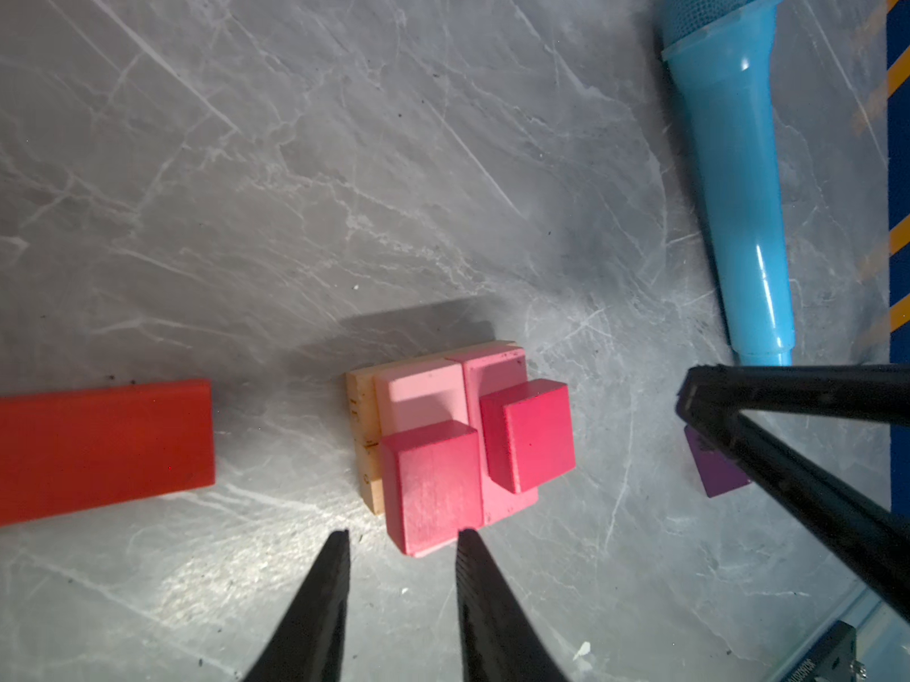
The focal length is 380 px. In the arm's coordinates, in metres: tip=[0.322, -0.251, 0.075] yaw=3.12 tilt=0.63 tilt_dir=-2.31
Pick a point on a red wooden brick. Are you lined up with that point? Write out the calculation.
Red wooden brick: at (427, 456)
Going straight down, the gripper lands at: (332, 472)
Error right in the image ≈ 0.018 m
Error up in the image ≈ 0.016 m
Image right, in the arm's axes = (cos(yaw), sin(yaw)) = (cos(3.12), sin(3.12)) = (-1.000, 0.022)
Image up, in the arm's axes = (-sin(yaw), cos(yaw)) = (-0.022, -1.000)
Move = error right × image right + error up × image up = 0.018 × (-1.000, 0.022) + 0.016 × (-0.022, -1.000) = (-0.018, -0.016) m
Target = tip + move = (0.322, -0.251) + (-0.018, -0.016) = (0.304, -0.267) m
Distance to move = √((-0.018)² + (-0.016)²) = 0.024 m
Lined up (within 0.02 m)? 0.024 ≥ 0.02, so no
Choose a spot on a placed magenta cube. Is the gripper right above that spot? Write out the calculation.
Placed magenta cube: at (526, 413)
Going straight down, the gripper lands at: (332, 472)
Error right in the image ≈ 0.055 m
Error up in the image ≈ 0.025 m
Image right, in the arm's axes = (cos(yaw), sin(yaw)) = (cos(3.12), sin(3.12)) = (-1.000, 0.022)
Image up, in the arm's axes = (-sin(yaw), cos(yaw)) = (-0.022, -1.000)
Move = error right × image right + error up × image up = 0.055 × (-1.000, 0.022) + 0.025 × (-0.022, -1.000) = (-0.056, -0.024) m
Target = tip + move = (0.322, -0.251) + (-0.056, -0.024) = (0.266, -0.275) m
Distance to move = √((-0.056)² + (-0.024)²) = 0.061 m
Lined up (within 0.02 m)? 0.061 ≥ 0.02, so no
